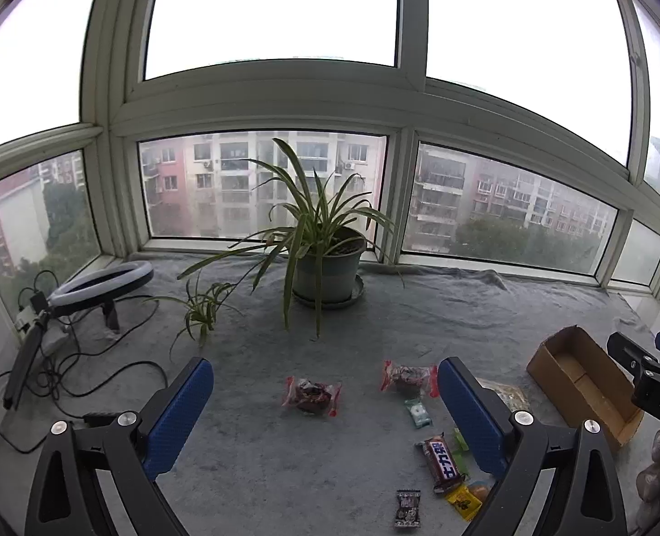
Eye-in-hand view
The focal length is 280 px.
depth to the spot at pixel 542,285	66.6 cm
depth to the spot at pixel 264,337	44.3 cm
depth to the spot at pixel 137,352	37.0 cm
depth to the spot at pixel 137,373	33.4 cm
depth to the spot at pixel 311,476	24.9 cm
